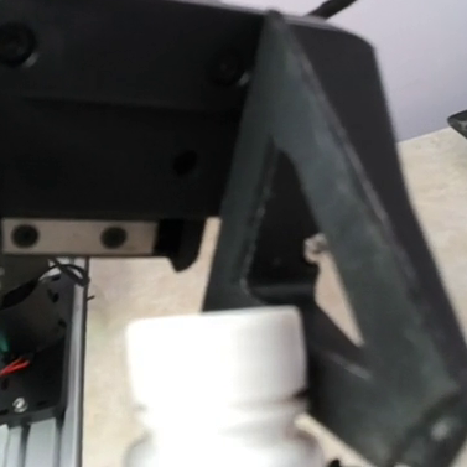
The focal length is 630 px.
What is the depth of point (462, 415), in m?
0.064
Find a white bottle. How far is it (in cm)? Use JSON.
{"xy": [216, 377], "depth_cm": 7.7}
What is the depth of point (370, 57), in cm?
11.4
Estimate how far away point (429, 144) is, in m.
0.713
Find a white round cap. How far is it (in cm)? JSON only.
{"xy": [229, 356], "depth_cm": 7.8}
